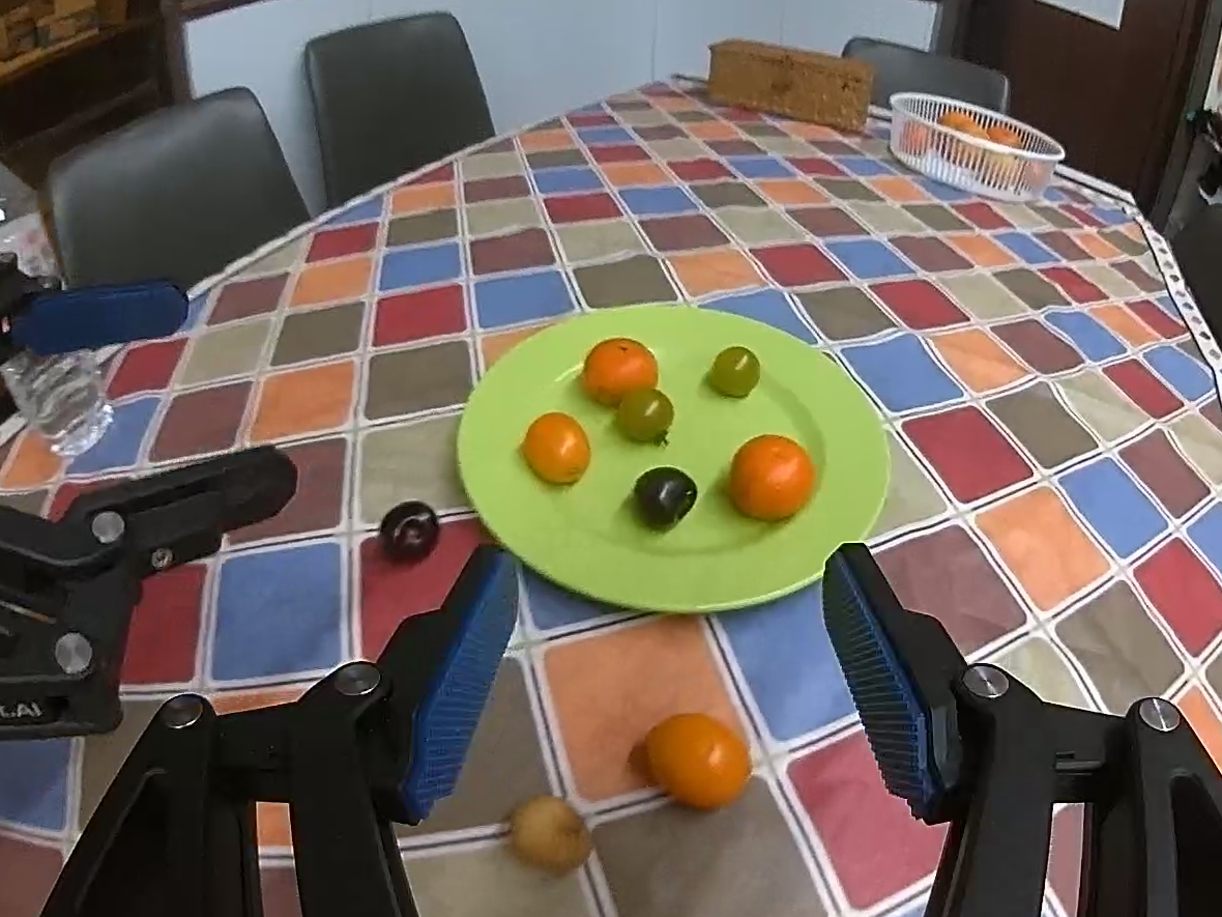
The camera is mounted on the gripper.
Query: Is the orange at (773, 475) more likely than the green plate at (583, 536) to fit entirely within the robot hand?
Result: Yes.
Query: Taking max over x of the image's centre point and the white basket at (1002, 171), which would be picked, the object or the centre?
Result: The object.
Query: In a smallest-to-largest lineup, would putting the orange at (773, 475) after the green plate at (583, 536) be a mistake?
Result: Yes.
